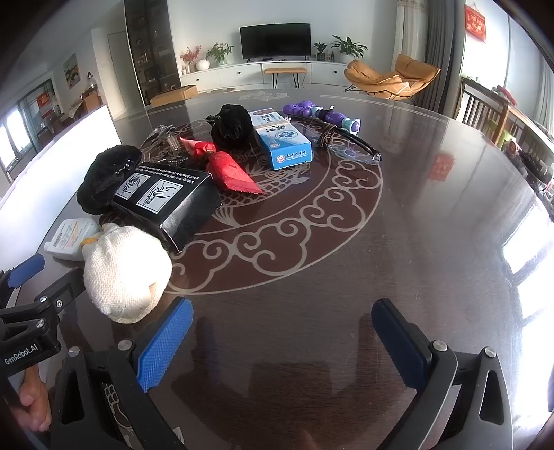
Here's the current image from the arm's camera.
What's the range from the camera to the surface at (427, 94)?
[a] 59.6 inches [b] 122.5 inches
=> a
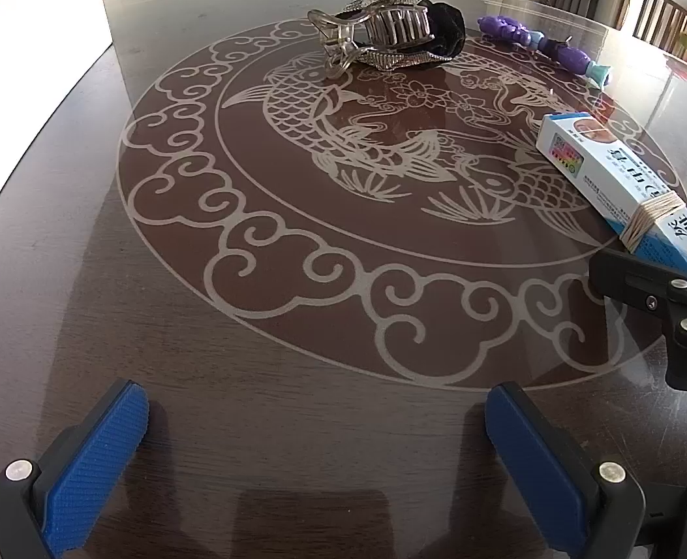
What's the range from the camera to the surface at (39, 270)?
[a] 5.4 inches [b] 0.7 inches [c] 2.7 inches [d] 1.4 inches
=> a
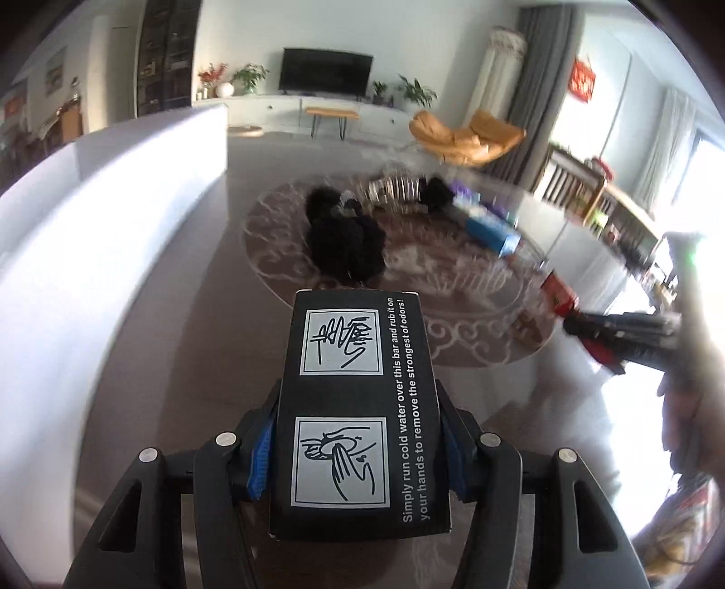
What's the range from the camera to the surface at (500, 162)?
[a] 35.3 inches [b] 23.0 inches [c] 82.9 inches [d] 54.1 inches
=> c
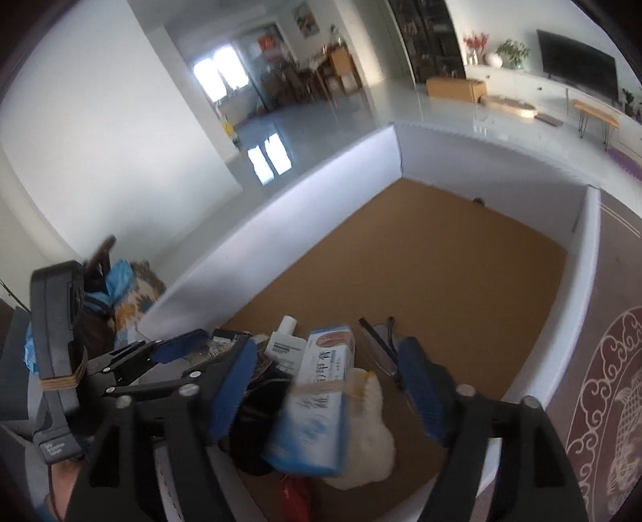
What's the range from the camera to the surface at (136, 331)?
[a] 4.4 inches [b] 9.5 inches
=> b
